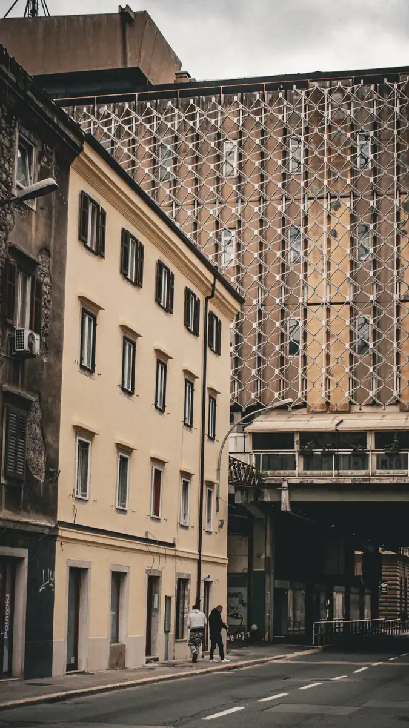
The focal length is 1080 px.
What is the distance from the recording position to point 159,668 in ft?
96.8

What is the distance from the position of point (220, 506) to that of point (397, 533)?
24.9 m

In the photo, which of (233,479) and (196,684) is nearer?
(196,684)

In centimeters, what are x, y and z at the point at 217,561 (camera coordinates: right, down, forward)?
(47, 734, 3978)

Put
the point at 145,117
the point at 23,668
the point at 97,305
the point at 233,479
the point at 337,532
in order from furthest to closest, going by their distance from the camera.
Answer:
the point at 145,117 > the point at 337,532 > the point at 233,479 > the point at 97,305 > the point at 23,668

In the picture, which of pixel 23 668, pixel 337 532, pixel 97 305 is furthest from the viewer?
pixel 337 532

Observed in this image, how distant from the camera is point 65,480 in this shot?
26.3 meters

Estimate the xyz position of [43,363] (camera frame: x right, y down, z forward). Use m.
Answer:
(-3.77, -0.01, 25.41)

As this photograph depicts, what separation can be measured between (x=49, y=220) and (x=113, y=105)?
163ft

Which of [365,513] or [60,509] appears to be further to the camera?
[365,513]

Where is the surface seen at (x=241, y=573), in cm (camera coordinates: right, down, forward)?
(178, 1009, 5163)

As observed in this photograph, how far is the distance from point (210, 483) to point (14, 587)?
16.6 metres

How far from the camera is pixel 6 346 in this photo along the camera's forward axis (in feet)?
77.7

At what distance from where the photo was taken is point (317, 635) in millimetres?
48878

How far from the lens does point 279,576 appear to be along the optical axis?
5379 centimetres

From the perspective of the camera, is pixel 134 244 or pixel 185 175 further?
pixel 185 175

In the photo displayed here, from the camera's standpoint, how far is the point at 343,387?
6598cm

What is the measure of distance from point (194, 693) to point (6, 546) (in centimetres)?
509

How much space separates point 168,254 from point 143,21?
4317 cm

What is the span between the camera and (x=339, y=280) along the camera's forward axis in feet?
220

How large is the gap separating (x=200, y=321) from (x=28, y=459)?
15588mm

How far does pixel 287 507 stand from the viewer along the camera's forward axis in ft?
158

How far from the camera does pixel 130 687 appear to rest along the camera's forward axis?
77.9 feet
